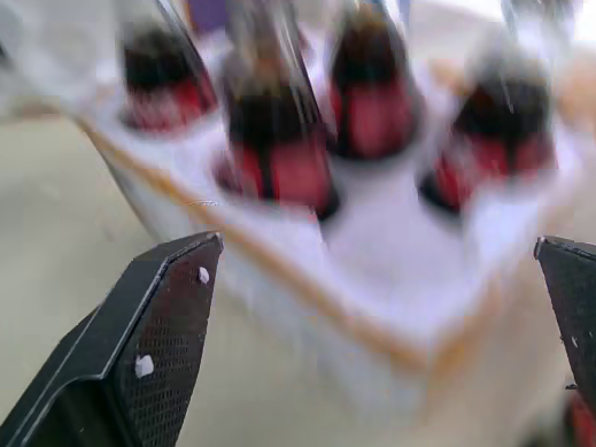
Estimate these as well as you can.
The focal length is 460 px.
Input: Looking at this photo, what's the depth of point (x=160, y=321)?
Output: 7.0 centimeters
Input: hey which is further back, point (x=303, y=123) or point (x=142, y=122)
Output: point (x=142, y=122)
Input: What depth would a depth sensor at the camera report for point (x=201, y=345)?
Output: 8.9 centimeters
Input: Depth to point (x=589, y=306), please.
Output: 8.0 centimeters
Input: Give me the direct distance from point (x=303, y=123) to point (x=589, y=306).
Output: 15.8 centimeters
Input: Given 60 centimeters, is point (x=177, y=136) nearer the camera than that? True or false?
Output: true
